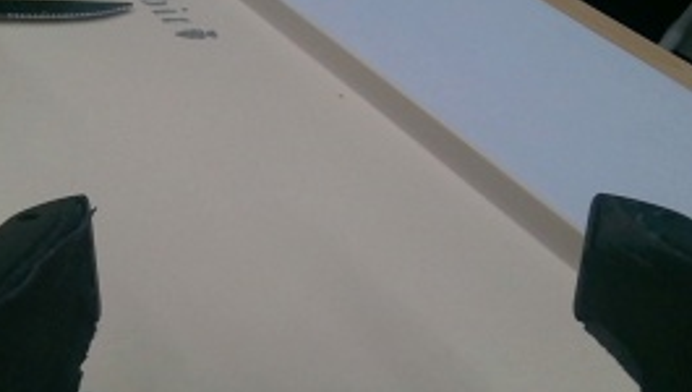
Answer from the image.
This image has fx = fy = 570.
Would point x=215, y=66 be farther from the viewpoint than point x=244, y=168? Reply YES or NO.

YES

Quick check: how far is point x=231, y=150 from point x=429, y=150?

Roughly 0.089 m

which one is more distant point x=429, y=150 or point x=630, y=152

Point x=630, y=152

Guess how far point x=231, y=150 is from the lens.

Roughly 0.220 m

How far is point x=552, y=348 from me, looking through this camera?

Roughly 0.205 m

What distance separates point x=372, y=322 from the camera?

Roughly 0.188 m

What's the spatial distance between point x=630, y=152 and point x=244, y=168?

Roughly 0.212 m

